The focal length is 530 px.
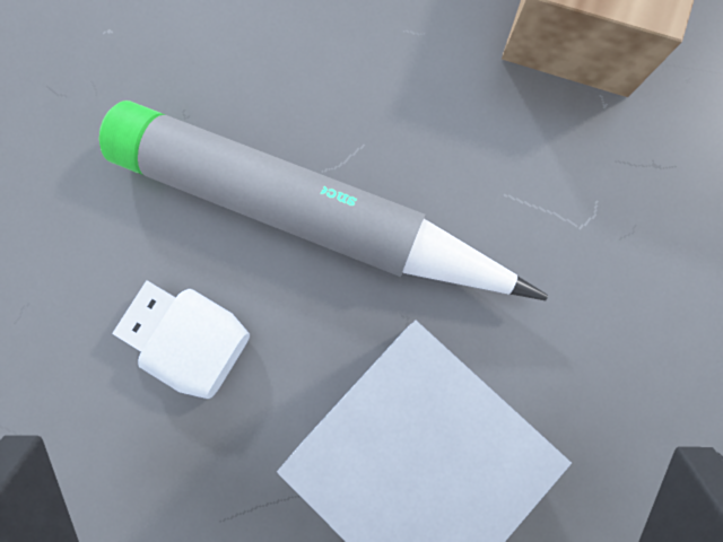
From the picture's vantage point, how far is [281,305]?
12.7 cm

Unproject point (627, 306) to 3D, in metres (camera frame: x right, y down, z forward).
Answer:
(0.062, 0.008, 0.124)

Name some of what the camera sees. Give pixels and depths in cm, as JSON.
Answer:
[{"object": "plug", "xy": [182, 339], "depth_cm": 11.7}, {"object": "marker", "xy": [296, 200], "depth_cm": 11.5}, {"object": "block", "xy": [423, 454], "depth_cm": 8.8}]

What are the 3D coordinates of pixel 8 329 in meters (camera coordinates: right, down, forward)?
(-0.085, 0.014, 0.128)

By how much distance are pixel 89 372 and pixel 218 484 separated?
0.133 ft

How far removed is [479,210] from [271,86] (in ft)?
0.20

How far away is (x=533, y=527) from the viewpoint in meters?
0.12

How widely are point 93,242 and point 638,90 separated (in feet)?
0.46

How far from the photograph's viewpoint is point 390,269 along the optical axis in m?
0.12

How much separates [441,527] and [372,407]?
2.2 centimetres

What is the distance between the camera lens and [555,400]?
12.1cm

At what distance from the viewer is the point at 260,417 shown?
4.83 inches

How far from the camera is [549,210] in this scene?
0.420 ft

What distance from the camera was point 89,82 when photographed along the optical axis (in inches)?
5.39

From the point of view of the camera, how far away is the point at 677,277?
12.5 cm
